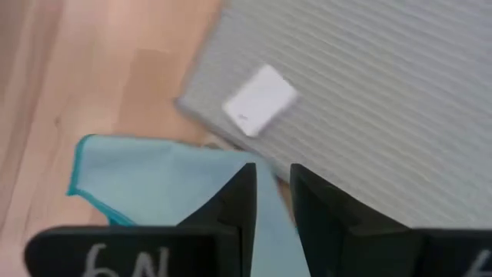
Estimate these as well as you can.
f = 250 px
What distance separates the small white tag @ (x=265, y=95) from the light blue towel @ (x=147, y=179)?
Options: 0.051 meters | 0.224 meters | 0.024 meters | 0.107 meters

0.107 meters

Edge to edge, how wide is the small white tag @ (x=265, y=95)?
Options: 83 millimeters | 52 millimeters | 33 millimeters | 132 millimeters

33 millimeters

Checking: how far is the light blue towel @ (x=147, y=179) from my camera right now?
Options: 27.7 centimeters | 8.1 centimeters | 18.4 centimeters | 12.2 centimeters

18.4 centimeters

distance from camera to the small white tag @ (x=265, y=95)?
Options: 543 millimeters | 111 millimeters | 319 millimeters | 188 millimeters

188 millimeters

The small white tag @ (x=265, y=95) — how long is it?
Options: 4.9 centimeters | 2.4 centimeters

4.9 centimeters

